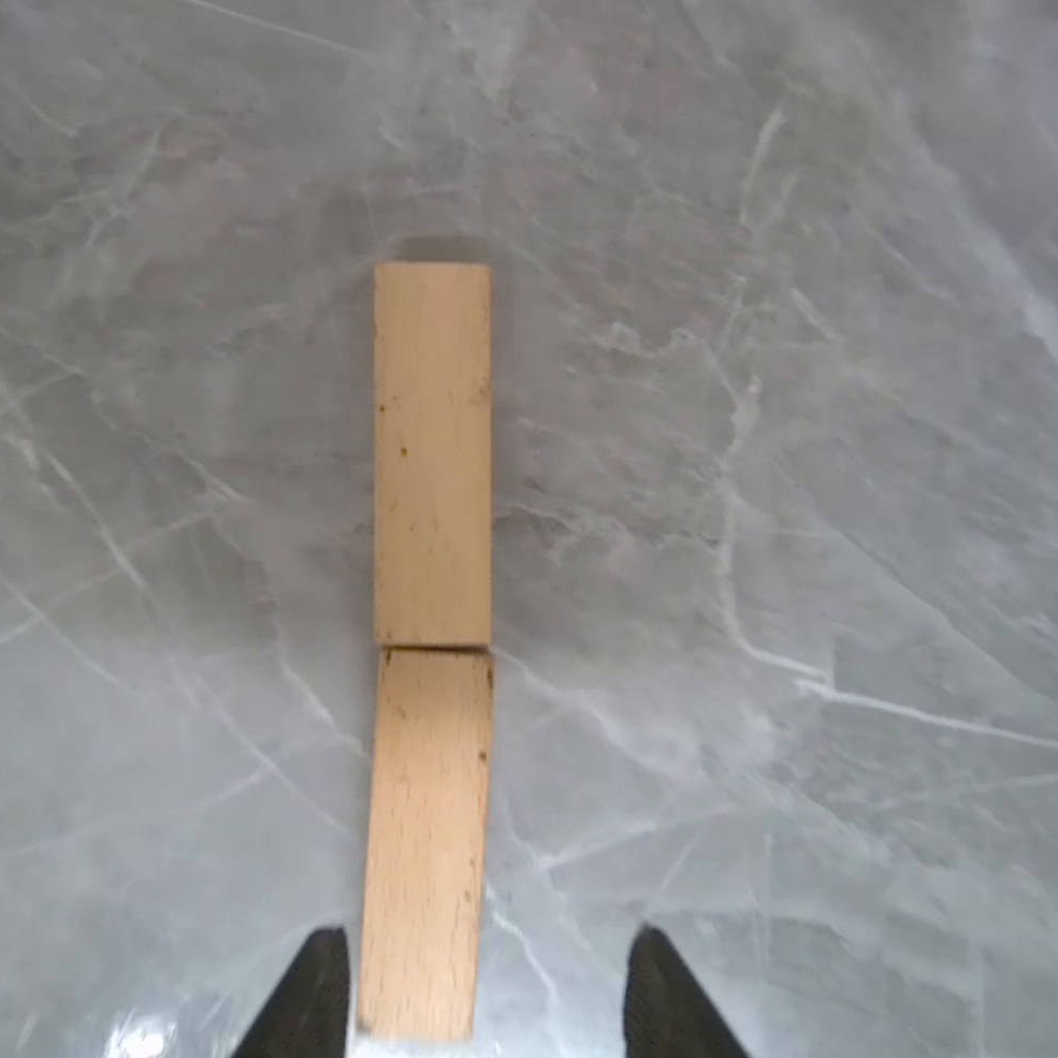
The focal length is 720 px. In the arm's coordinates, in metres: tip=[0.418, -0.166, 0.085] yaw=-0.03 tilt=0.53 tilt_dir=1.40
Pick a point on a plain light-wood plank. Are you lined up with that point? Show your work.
Plain light-wood plank: at (434, 721)
Spot straight below the gripper: (462, 843)
Error right in the image ≈ -0.006 m
Error up in the image ≈ 0.024 m
Image right, in the arm's axes = (cos(yaw), sin(yaw)) = (cos(-0.03), sin(-0.03)) = (1.000, -0.030)
Image up, in the arm's axes = (-sin(yaw), cos(yaw)) = (0.030, 1.000)
Move = error right * image right + error up * image up = -0.006 * (1.000, -0.030) + 0.024 * (0.030, 1.000) = (-0.005, 0.024) m
Goal = tip + move = (0.418, -0.166) + (-0.005, 0.024) = (0.413, -0.142) m
Length of the move = sqrt((-0.005)^2 + 0.024^2) = 0.025 m
Lined up (within 0.02 m)? 0.025 >= 0.02, so no
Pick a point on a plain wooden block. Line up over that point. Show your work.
Plain wooden block: at (434, 390)
Spot straight below the gripper: (462, 843)
Error right in the image ≈ -0.006 m
Error up in the image ≈ 0.088 m
Image right, in the arm's axes = (cos(yaw), sin(yaw)) = (cos(-0.03), sin(-0.03)) = (1.000, -0.030)
Image up, in the arm's axes = (-sin(yaw), cos(yaw)) = (0.030, 1.000)
Move = error right * image right + error up * image up = -0.006 * (1.000, -0.030) + 0.088 * (0.030, 1.000) = (-0.003, 0.088) m
Goal = tip + move = (0.418, -0.166) + (-0.003, 0.088) = (0.415, -0.078) m
Length of the move = sqrt((-0.003)^2 + 0.088^2) = 0.088 m
Lined up already (within 0.02 m)? 0.088 >= 0.02, so no
